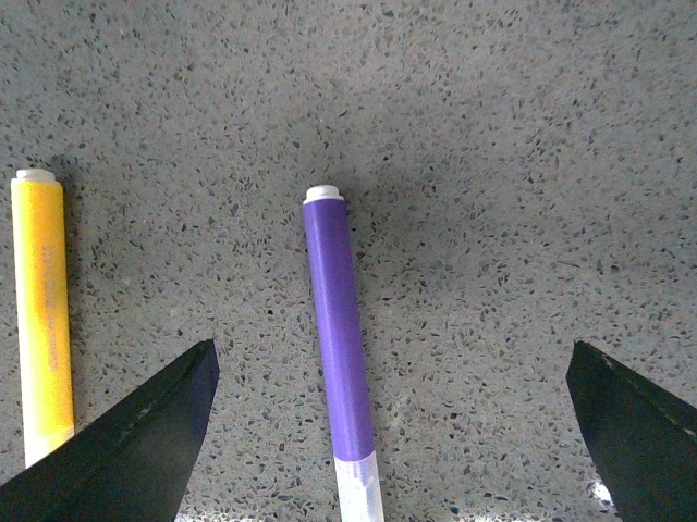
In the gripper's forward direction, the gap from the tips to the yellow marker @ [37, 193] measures 0.072 m.
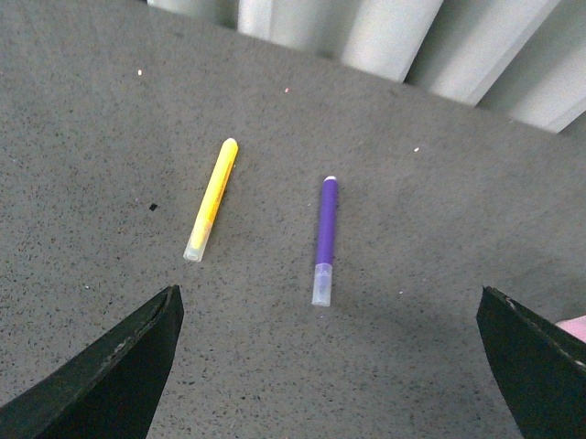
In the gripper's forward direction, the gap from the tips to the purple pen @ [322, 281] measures 0.174 m.
